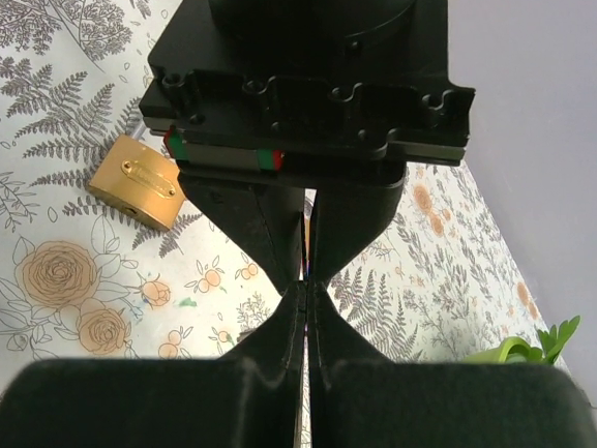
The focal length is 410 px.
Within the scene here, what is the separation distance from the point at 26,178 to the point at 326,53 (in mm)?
218

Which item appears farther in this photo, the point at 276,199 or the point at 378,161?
the point at 276,199

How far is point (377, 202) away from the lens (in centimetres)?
10.4

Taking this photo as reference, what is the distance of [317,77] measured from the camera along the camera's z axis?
95mm

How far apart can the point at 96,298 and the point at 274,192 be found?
0.570 feet

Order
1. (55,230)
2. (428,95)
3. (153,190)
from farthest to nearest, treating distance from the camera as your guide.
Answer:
(153,190)
(55,230)
(428,95)

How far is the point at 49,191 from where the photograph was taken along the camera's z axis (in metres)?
0.246

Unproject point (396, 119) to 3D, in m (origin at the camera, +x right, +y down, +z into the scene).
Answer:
(0.023, -0.024, 0.095)

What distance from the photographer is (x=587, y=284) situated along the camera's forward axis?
0.647 m

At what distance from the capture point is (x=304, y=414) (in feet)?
0.296

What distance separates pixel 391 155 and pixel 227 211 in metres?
0.052

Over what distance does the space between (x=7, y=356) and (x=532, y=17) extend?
670mm

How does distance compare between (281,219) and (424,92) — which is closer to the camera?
(424,92)

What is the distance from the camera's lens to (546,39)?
0.544 m

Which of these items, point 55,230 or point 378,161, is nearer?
point 378,161

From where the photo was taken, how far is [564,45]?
535 mm

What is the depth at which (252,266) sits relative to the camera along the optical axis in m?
0.326

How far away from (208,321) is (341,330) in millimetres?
209

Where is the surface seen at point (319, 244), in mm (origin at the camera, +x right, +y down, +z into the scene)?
(7, 7, 128)

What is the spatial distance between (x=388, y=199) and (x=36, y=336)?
0.699 ft

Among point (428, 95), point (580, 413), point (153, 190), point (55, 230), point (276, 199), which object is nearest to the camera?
point (580, 413)

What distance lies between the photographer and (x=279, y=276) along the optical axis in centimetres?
15.4

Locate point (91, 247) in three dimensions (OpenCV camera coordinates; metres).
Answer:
(-0.127, 0.015, 0.252)
